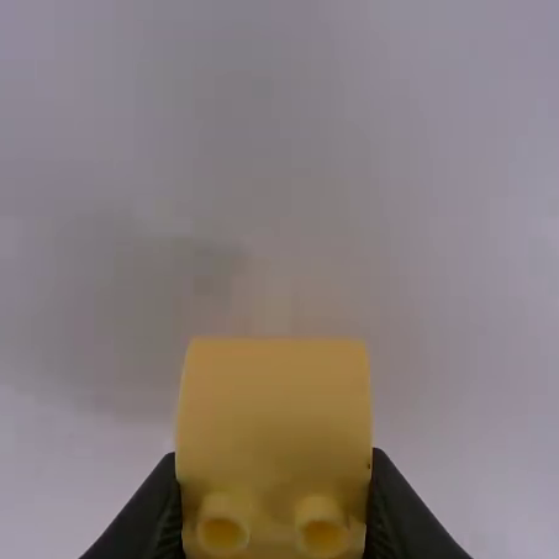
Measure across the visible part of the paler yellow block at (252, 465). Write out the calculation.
True size ≈ 3.2 cm
Endpoints: (177, 465), (370, 465)
Apparent size = 370 - 177 = 193 px
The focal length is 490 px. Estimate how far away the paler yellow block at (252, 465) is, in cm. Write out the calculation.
Depth = focal length · true size / apparent size = 490 · 3.2 / 193 = 8.1 cm
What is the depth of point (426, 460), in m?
0.128
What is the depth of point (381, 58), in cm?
8.4
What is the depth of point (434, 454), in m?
0.127
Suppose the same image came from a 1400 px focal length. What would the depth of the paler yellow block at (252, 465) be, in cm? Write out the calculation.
Depth = focal length · true size / apparent size = 1400 · 3.2 / 193 = 23.2 cm
